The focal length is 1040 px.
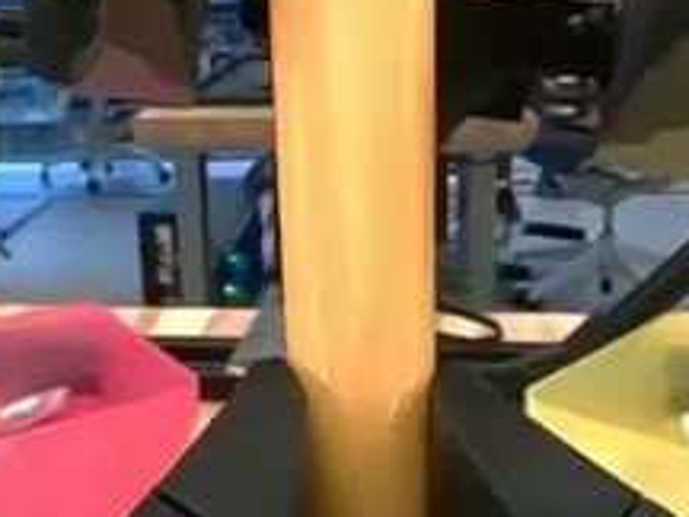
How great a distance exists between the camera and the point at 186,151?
6.776 ft

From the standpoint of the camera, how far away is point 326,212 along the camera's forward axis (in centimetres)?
9.4

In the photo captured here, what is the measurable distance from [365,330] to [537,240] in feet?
11.93

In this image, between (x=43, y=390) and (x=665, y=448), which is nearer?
(x=665, y=448)

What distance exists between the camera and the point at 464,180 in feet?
7.03

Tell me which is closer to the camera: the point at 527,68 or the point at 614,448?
the point at 527,68

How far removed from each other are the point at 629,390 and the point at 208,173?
5.323 ft

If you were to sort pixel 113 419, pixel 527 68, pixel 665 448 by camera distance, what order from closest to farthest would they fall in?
pixel 527 68, pixel 665 448, pixel 113 419

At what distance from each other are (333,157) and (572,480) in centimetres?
3.5

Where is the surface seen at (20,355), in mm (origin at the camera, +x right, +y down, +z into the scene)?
(-221, 66, 691)

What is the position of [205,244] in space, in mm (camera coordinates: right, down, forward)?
(-304, -31, 2230)

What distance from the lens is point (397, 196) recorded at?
95 mm

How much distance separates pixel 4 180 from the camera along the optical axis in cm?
464.5

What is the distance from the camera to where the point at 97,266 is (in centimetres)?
373.8

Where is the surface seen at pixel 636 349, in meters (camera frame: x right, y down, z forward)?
(0.176, 0.055, 0.643)

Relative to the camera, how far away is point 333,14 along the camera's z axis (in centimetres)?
9.2

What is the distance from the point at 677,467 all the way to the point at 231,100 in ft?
5.61

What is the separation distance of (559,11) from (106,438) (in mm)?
414

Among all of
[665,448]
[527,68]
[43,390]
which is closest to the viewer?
[527,68]

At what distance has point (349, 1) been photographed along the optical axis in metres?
0.09

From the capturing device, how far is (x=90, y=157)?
4.67 metres

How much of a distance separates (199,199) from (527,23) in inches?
78.38

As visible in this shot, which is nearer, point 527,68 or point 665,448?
point 527,68
